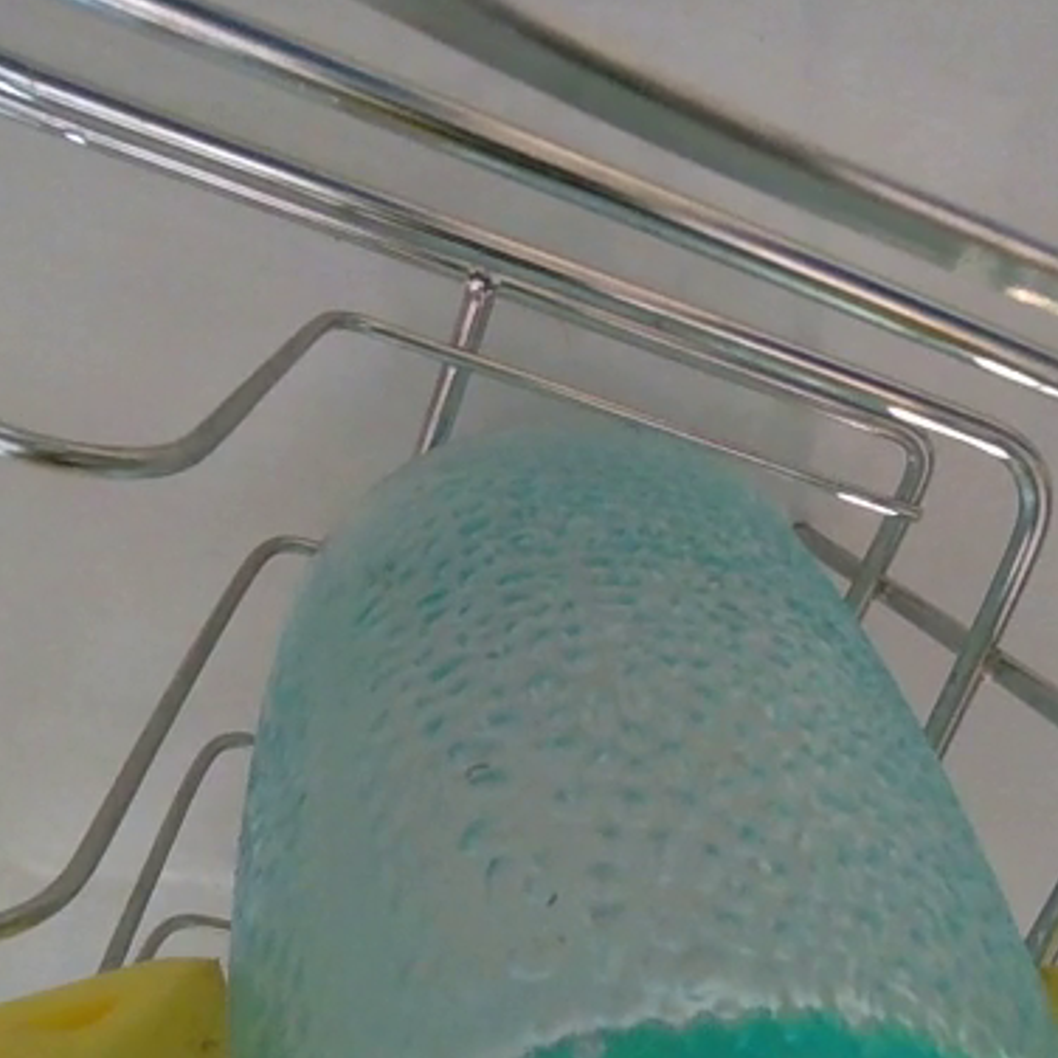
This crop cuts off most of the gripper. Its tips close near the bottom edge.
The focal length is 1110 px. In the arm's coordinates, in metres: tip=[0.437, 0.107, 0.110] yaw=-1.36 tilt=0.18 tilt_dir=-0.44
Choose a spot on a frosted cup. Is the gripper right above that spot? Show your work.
Frosted cup: pixel (634, 983)
Spot straight below the gripper: (623, 1014)
Gap right in the picture ~ -0.002 m
Gap up in the picture ~ 0.022 m
Picture right, in the arm's axes = (cos(yaw), sin(yaw)) = (cos(-1.36), sin(-1.36)) = (0.209, -0.978)
Picture up, in the arm's axes = (-sin(yaw), cos(yaw)) = (0.978, 0.209)
Move = gap right * picture right + gap up * picture up = -0.002 * (0.209, -0.978) + 0.022 * (0.978, 0.209) = (0.021, 0.007) m
New position = tip + move = (0.437, 0.107) + (0.021, 0.007) = (0.458, 0.114) m
Distance to move = sqrt(0.021**2 + 0.007**2) = 0.022 m
Lined up (within 0.02 m)? 0.022 >= 0.02, so no
